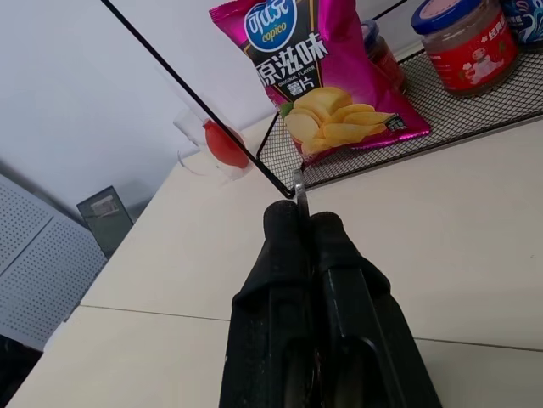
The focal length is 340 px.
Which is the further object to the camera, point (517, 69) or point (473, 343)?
point (517, 69)

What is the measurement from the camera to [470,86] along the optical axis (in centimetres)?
28.9

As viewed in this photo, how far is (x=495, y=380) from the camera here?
161 millimetres

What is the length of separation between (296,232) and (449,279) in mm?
167

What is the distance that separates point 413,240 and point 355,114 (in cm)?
12.5

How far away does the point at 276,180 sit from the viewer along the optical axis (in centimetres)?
37.5

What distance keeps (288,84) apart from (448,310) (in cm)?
22.4

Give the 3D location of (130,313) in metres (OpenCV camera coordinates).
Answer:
(-0.197, 0.155, 0.476)

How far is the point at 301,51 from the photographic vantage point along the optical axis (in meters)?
0.281

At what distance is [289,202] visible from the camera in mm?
98

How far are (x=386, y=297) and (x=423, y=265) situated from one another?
17.8cm

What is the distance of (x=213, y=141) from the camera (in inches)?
19.92

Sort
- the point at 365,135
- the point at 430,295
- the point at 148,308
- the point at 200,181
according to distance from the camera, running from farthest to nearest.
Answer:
the point at 200,181 > the point at 148,308 > the point at 365,135 > the point at 430,295

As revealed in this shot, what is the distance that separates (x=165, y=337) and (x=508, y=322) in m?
0.324

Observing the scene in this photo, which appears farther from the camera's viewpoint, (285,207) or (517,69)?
(517,69)

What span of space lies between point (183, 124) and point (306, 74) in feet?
0.867

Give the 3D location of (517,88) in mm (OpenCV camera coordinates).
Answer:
(204, -95, 270)

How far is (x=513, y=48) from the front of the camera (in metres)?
0.274

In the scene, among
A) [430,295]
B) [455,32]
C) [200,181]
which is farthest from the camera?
[200,181]

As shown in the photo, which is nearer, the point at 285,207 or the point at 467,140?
the point at 285,207

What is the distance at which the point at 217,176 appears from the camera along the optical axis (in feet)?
1.995

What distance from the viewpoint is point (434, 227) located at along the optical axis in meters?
0.240

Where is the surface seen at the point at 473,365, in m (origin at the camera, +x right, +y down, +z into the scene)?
(0.106, 0.082, 0.170)
